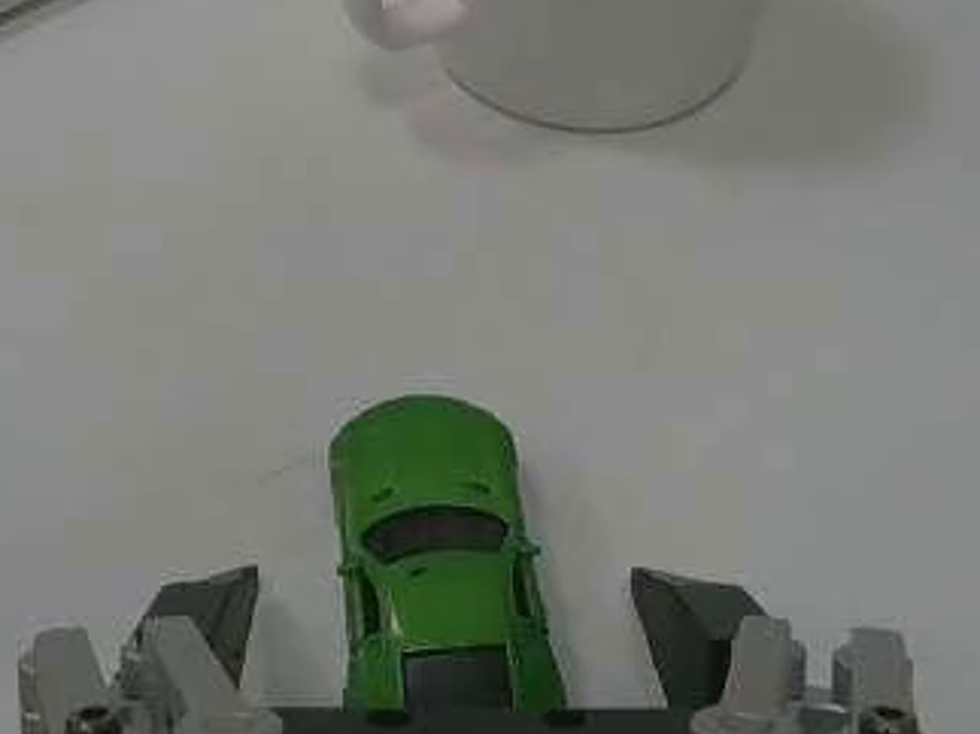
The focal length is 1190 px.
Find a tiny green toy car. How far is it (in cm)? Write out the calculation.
Pixel: (441, 583)
Opposite edges: (340, 562), (534, 549)
Size in the image = sqrt((534 - 340)**2 + (562 - 549)**2) = 194 px
Actual size ~ 3.6 cm
Depth = focal length * actual size / size in the image = 1190 * 3.6 / 194 = 22.1 cm
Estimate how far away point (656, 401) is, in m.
0.263
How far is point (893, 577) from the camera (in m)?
0.238
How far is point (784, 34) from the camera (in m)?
0.337
